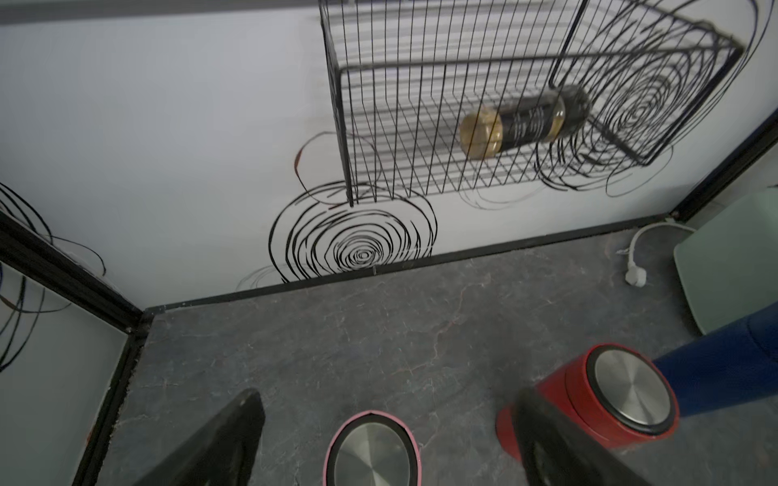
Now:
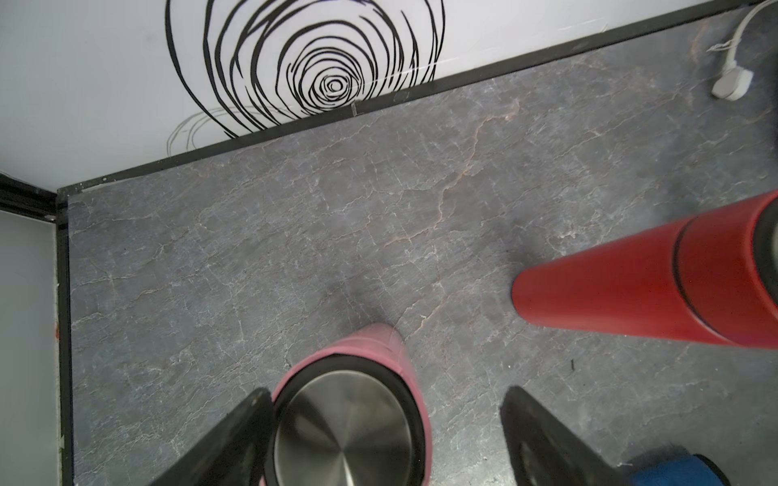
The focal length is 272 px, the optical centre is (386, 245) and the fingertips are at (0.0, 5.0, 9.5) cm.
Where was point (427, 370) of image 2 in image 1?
out of view
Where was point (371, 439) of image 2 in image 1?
[388, 462]
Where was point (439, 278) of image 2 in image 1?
[434, 408]
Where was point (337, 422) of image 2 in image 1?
[368, 456]
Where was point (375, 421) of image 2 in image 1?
[389, 451]
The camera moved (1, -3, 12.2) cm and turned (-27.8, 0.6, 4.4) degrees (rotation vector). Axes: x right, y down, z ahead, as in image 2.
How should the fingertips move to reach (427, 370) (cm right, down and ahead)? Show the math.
In image 1: out of view, so can't triangulate
Estimated depth ≈ 30.6 cm
Right of the camera ≈ 4.6 cm
Down from the camera ≈ 13.2 cm
From the fingertips = (right, down, depth) − fingertips = (4.6, 13.2, 30.6) − (0.0, 5.0, 9.5) = (4.6, 8.2, 21.1) cm
Between the fingers? no
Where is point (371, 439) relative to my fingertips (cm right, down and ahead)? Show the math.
In image 1: (388, 462)
Lens distortion: small
With the camera's turn undone = (388, 462) rotated by (27.8, -0.6, -4.4) degrees = (394, 296)
Parallax in y = 296 − 439 = -143 px
Pixels from centre = 296 − 245 = 51 px
Depth = (focal length × move down − pixels from centre × move ahead) ÷ parallax = (272 × (-3) − 51 × 12.2) ÷ (-143) = (-816 − 622.2) ÷ (-143) = -1438.2 ÷ (-143) = 10.1 cm
Right of the camera ≈ -0.6 cm
Down from the camera ≈ 6.8 cm
From the fingertips = (right, down, depth) − fingertips = (-0.6, 6.8, 10.1) − (0.0, 5.0, 9.5) = (-0.6, 1.8, 0.6) cm
Between the fingers? maybe
